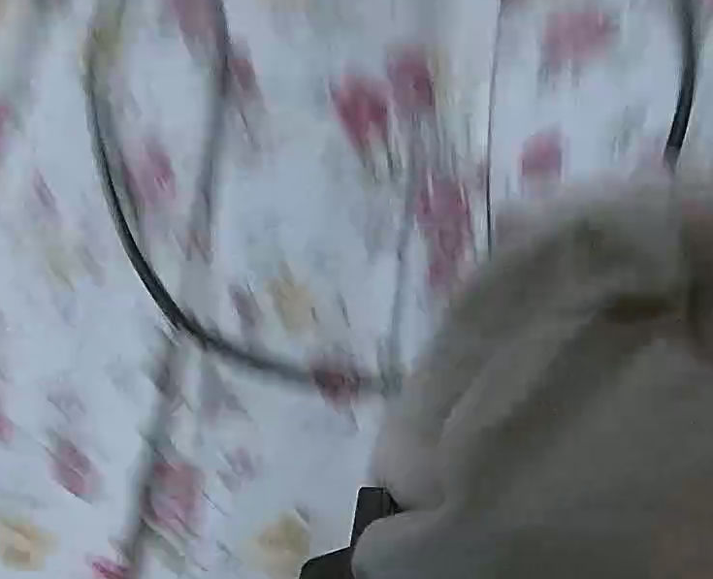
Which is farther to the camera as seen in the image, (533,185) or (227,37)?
(227,37)

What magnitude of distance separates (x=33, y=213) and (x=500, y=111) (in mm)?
158

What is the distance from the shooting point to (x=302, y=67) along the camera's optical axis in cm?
18.6

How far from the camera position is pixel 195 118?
0.596 ft

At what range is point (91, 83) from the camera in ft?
0.603

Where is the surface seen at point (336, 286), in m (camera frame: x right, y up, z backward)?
(-0.006, 0.001, -0.187)

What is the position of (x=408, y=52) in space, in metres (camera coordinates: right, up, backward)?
(0.017, 0.080, -0.191)

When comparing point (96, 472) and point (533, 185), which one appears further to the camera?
point (96, 472)

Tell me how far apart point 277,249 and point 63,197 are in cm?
7.8

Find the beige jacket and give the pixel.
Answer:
(582,444)

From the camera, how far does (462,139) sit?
0.602ft

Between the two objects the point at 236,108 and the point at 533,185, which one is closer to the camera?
the point at 533,185

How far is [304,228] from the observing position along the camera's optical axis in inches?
7.31

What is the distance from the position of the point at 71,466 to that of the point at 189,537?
0.048 m

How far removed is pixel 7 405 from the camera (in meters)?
0.184

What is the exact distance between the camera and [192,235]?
0.182 meters

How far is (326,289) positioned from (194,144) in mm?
63

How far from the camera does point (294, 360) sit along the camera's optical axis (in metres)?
0.187
